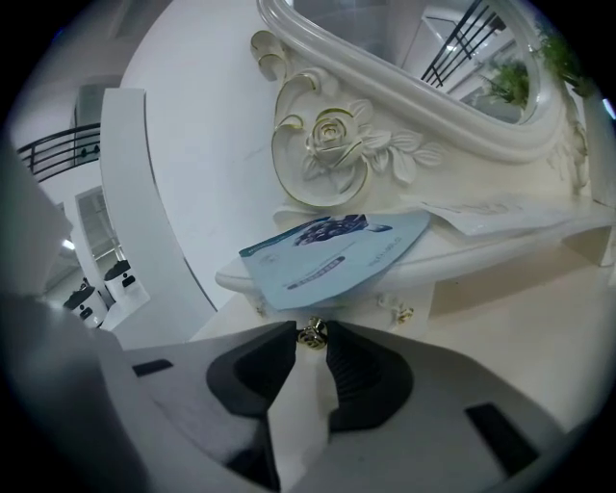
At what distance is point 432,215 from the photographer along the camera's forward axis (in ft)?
0.253

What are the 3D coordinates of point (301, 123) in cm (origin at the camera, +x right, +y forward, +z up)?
(-1.0, 14.6, 15.7)

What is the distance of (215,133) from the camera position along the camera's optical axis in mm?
266

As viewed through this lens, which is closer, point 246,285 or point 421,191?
point 246,285

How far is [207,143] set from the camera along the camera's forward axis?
287 millimetres

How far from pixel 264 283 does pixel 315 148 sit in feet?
0.493

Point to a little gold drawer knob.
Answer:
(310, 334)

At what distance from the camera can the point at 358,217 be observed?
13.0cm

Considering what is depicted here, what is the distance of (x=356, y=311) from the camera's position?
0.107 m

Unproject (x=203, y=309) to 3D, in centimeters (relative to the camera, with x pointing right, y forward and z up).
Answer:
(-61.0, 69.2, -33.7)

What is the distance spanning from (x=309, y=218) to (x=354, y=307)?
0.429ft

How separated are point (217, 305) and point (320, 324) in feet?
2.846

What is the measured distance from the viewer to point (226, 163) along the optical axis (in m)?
0.294

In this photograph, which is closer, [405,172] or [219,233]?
[405,172]

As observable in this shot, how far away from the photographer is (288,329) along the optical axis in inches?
3.53

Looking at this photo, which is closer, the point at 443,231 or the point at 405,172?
the point at 443,231

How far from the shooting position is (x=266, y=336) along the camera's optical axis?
0.254ft

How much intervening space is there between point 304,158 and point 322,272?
0.159m
